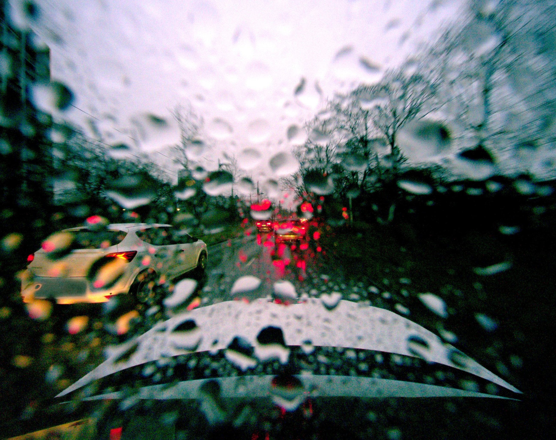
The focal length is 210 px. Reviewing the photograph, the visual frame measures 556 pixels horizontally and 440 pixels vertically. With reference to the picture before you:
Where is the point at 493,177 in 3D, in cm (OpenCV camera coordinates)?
(853, -164, 839)

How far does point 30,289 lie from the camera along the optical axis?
2577mm

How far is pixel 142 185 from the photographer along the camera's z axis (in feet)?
73.4

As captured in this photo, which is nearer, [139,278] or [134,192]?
[139,278]

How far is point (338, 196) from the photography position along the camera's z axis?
116 ft

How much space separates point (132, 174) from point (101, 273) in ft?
75.8

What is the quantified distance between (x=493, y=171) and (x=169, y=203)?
63.1 meters

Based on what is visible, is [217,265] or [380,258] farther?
[217,265]

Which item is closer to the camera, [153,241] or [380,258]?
[153,241]

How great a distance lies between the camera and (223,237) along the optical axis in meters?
16.4

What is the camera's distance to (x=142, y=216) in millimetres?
40220

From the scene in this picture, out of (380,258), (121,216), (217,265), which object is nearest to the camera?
(380,258)

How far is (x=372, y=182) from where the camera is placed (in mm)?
14088

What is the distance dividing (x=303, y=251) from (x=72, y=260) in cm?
940

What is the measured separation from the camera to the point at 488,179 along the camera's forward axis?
8.40 metres

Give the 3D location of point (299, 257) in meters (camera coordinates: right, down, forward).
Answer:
(0.95, 2.05, 11.17)

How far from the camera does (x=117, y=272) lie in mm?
3122

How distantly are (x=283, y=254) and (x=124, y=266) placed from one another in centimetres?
847

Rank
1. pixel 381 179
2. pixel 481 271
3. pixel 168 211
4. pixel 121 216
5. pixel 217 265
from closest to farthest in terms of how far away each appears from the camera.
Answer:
pixel 481 271, pixel 217 265, pixel 381 179, pixel 121 216, pixel 168 211

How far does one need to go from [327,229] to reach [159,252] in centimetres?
1666

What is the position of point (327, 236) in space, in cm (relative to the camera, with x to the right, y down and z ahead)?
(317, 121, 1449)

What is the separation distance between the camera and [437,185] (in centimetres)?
1057

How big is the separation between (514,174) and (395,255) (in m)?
6.34
